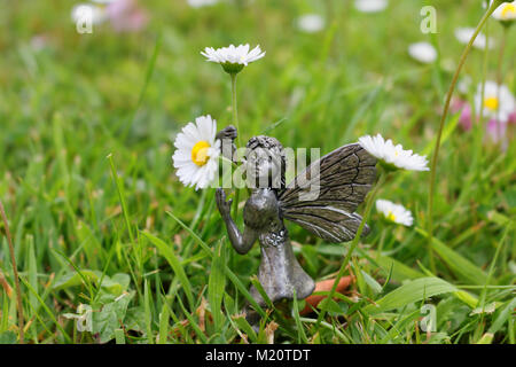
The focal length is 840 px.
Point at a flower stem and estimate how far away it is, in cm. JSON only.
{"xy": [353, 242], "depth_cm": 24.3}
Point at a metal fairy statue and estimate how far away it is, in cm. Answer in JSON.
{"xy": [294, 207], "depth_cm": 25.7}
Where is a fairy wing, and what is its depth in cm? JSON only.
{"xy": [330, 194], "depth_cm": 25.5}
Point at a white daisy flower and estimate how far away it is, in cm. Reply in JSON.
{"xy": [197, 153], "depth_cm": 24.1}
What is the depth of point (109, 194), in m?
0.328
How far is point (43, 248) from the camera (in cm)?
30.1
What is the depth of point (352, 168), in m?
0.251
